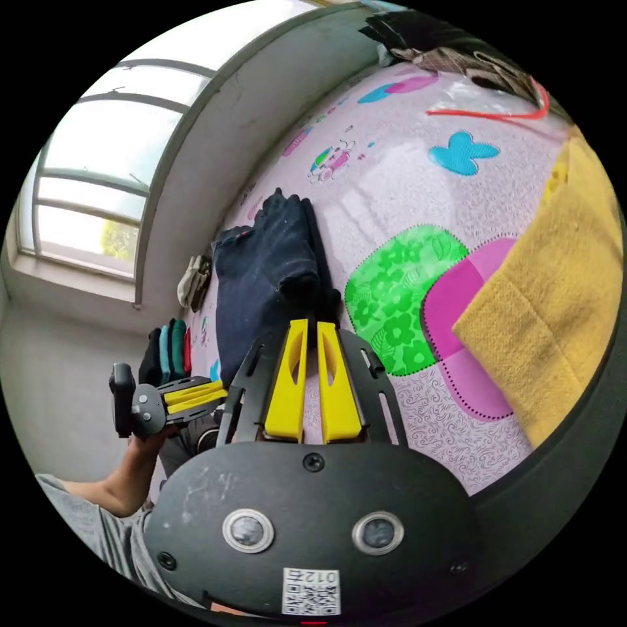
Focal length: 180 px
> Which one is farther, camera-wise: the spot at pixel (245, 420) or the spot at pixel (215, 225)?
spot at pixel (215, 225)
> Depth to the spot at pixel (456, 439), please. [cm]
11.1
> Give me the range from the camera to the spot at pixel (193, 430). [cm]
34.5
